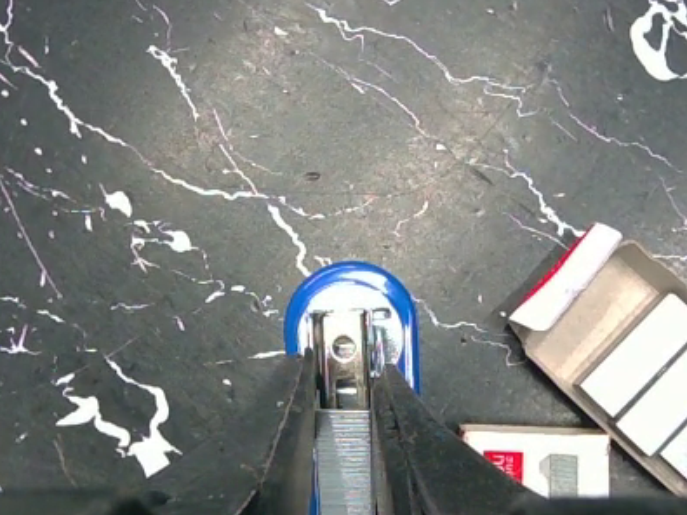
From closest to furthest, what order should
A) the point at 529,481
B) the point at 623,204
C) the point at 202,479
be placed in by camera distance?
the point at 202,479 < the point at 529,481 < the point at 623,204

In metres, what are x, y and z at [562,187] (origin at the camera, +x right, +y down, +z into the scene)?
(0.062, -0.020, 0.193)

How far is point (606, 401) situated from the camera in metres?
0.17

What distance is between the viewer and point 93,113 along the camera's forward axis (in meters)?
0.21

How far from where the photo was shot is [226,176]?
202 millimetres

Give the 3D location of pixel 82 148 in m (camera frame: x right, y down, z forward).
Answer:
(-0.078, -0.032, 0.207)

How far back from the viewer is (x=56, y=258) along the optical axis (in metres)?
0.20

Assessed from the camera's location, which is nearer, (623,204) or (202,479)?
(202,479)

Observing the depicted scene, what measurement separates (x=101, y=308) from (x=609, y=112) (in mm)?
157

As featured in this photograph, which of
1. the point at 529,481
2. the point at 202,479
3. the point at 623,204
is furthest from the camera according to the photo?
the point at 623,204

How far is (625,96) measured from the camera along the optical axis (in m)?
0.20

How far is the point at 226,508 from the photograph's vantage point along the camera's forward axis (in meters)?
0.07

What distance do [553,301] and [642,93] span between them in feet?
0.23

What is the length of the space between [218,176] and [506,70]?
0.293 feet

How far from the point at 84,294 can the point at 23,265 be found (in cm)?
2.1

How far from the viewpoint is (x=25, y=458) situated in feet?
0.64

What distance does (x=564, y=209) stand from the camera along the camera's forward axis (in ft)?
0.63

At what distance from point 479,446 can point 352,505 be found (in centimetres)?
3.5

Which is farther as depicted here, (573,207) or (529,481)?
(573,207)

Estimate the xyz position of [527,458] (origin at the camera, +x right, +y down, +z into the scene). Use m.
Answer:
(0.046, 0.050, 0.168)

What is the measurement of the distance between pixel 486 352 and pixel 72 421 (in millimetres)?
121

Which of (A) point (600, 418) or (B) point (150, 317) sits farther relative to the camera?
(B) point (150, 317)

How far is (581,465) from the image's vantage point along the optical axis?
0.548ft
